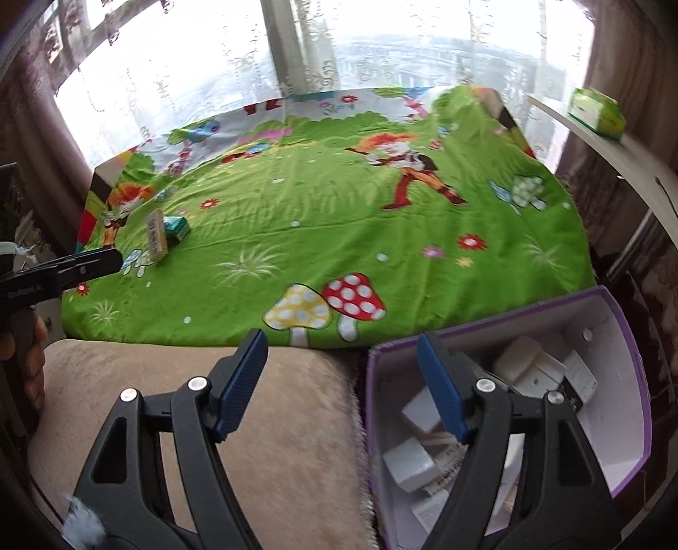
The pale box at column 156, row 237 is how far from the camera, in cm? 31.0 cm
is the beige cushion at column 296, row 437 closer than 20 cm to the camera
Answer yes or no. yes
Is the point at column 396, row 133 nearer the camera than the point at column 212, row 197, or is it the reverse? the point at column 212, row 197
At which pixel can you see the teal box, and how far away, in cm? column 177, row 229, 33.0 cm
